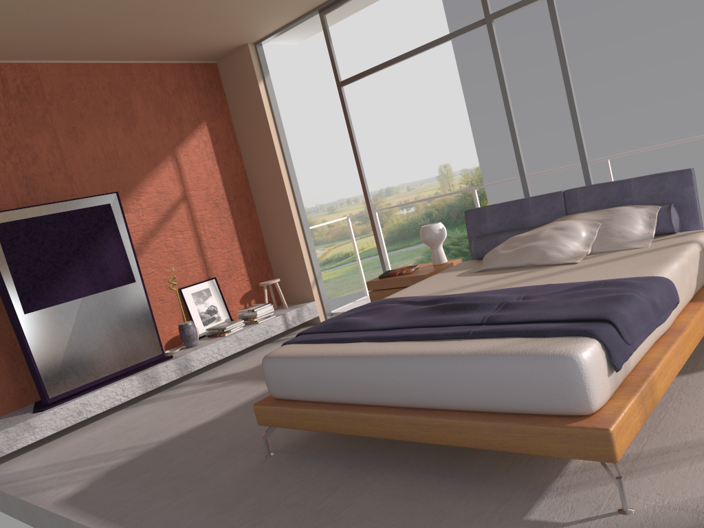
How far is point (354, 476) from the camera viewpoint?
2896mm

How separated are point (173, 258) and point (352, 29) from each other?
19.5 metres

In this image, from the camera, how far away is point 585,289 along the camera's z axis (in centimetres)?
283

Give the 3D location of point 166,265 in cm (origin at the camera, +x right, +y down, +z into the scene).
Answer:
(-188, 1, 619)

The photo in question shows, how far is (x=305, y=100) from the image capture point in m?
23.4

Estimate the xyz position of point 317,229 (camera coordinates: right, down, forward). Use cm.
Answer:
(-135, -133, 2375)

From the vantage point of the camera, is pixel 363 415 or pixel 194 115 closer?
pixel 363 415

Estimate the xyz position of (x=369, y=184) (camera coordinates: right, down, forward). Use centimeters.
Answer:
(69, -312, 2394)

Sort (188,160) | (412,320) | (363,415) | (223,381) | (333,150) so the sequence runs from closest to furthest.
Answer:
(363,415), (412,320), (223,381), (188,160), (333,150)

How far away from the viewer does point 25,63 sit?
17.7 ft

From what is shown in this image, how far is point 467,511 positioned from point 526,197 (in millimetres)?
2841

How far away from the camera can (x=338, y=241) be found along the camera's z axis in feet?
78.5

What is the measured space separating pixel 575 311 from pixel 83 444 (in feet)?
12.2

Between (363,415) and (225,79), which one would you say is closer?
(363,415)

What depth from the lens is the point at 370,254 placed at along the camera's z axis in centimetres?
2414

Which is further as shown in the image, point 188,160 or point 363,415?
point 188,160

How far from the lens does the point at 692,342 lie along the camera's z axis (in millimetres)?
2880

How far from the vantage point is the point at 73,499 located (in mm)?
3499

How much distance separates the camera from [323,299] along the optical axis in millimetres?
6899

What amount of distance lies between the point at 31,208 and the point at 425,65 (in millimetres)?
21142

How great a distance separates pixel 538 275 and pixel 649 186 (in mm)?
1107

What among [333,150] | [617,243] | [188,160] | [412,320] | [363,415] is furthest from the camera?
[333,150]

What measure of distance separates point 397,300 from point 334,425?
1017mm
